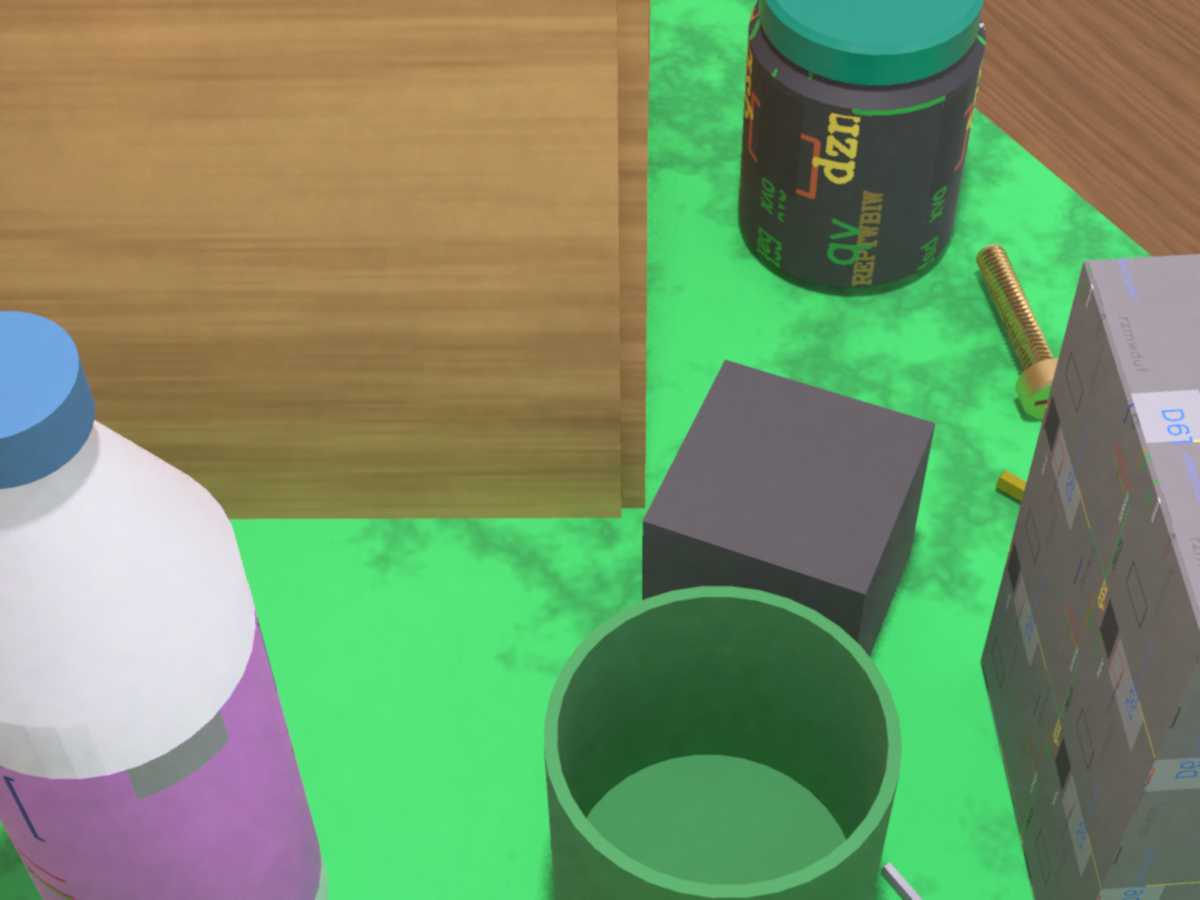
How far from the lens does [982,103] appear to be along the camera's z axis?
203.1 cm

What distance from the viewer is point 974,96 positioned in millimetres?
579

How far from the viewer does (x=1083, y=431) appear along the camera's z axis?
0.42 m

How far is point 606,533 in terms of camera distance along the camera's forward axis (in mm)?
561

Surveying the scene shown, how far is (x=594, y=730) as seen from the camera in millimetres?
472

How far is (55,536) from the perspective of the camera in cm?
34.3

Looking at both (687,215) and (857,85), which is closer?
(857,85)

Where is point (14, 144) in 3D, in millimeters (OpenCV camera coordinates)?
(-138, -72, 452)

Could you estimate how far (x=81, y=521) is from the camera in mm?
345

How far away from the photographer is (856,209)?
587 mm

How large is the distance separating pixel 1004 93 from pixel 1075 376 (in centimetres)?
169.3

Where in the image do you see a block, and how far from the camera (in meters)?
(790,499), 0.493 meters

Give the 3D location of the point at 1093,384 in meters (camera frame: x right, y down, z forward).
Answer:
(0.105, -0.014, 0.406)

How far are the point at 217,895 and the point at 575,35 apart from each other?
8.14 inches

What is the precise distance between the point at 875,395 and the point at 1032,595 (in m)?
0.14

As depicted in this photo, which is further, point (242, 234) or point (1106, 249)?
point (1106, 249)

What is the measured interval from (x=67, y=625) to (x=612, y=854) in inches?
5.07

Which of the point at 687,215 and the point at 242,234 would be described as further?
the point at 687,215
